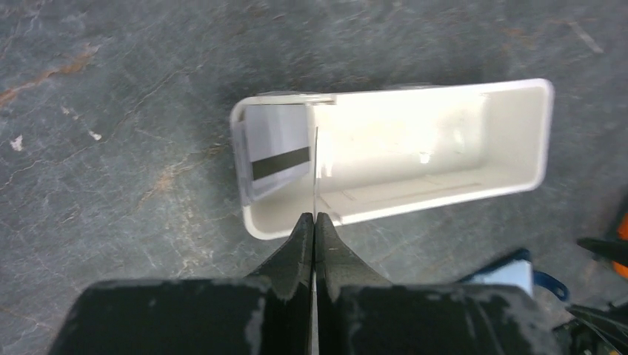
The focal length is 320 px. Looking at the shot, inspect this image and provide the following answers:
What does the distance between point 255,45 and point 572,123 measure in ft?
1.227

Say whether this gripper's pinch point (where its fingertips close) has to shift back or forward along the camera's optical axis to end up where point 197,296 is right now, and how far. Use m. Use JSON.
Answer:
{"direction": "back", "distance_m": 0.117}

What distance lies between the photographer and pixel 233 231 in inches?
11.07

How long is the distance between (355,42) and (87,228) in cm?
26.4

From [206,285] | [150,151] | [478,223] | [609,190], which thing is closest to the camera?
[206,285]

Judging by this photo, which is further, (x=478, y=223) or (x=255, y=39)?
(x=478, y=223)

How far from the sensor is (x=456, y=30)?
30.3cm

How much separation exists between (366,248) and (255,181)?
0.531ft

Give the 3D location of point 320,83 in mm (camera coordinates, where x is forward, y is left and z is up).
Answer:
(274, -1, 82)

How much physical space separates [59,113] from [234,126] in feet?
0.430

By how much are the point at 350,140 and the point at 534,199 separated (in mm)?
258

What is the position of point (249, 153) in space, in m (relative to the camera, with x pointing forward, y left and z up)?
(0.206, 0.045, 0.016)

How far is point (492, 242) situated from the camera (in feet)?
1.248

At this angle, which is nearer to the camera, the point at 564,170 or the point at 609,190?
the point at 564,170

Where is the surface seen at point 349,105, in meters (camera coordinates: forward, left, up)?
(0.283, -0.026, 0.065)

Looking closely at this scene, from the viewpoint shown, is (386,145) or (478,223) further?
(478,223)

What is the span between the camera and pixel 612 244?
13.18 inches

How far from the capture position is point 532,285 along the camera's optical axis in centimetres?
41.4

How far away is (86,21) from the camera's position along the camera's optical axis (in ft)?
0.711

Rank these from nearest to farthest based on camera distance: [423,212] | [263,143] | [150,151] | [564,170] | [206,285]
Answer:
1. [206,285]
2. [263,143]
3. [150,151]
4. [423,212]
5. [564,170]

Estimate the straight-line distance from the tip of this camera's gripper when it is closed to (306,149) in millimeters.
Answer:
126

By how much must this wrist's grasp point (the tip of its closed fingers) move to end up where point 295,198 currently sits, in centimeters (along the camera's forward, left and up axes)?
(13.4, 1.9, 0.1)

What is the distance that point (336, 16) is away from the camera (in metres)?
0.267

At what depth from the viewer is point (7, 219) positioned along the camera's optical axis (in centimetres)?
22.9

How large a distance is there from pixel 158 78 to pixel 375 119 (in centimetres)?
18.2

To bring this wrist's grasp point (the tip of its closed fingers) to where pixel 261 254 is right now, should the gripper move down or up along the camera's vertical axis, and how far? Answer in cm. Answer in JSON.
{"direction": "down", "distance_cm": 5.1}

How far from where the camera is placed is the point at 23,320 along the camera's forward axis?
0.247 m
